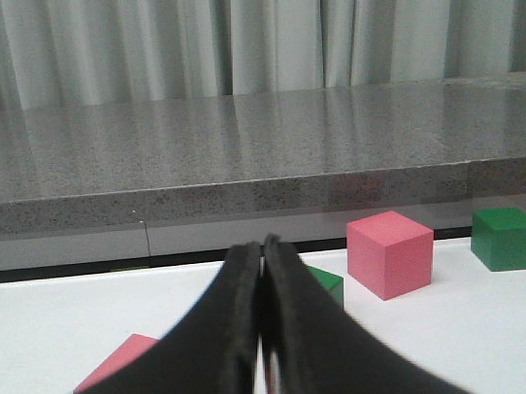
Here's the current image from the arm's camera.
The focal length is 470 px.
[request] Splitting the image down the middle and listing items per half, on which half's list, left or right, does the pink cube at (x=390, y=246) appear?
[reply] right
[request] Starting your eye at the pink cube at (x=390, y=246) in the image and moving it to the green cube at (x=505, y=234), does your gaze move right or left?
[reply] right
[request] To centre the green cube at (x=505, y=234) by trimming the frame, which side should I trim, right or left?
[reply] left
